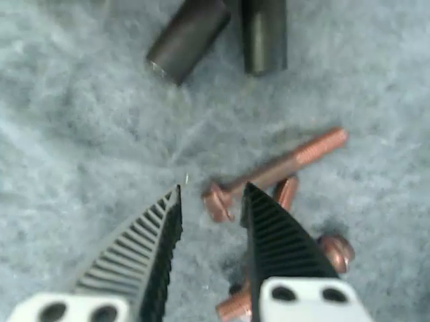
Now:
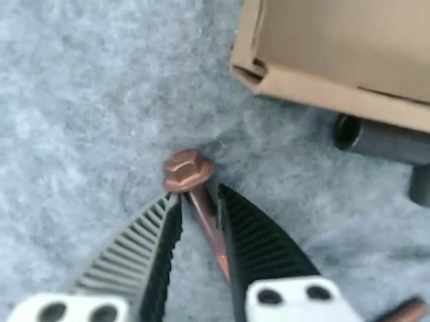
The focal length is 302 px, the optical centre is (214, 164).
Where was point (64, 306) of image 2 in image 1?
on the gripper
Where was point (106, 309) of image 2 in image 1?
on the gripper
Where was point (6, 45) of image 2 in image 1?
out of view
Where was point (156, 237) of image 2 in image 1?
on the gripper
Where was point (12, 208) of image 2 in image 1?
out of view
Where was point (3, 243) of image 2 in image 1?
out of view
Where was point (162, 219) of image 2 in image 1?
on the gripper
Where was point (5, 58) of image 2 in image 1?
out of view
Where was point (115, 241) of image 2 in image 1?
on the gripper
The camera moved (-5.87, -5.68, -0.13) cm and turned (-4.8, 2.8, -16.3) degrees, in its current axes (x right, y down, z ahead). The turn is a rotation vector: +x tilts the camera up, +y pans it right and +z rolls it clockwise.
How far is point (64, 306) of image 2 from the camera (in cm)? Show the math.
Match in image 1: it moves with the camera, so can't triangulate
Depth by eye ≈ 7.1 cm
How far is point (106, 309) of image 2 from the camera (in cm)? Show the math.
Match in image 1: it moves with the camera, so can't triangulate
Depth by eye ≈ 7.1 cm
